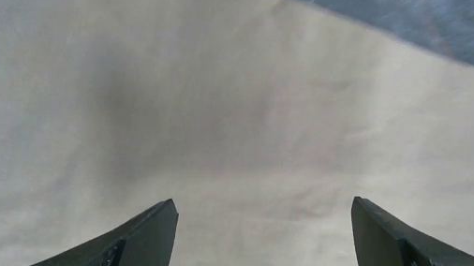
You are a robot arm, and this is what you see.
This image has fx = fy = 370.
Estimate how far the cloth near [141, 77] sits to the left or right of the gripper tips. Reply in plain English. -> To line the gripper up with the cloth, it needs to move 5.8cm left.
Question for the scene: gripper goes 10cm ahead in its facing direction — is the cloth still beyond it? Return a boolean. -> False
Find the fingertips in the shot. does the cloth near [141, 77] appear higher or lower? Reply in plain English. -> In the shot, the cloth near [141, 77] appears higher than the fingertips.
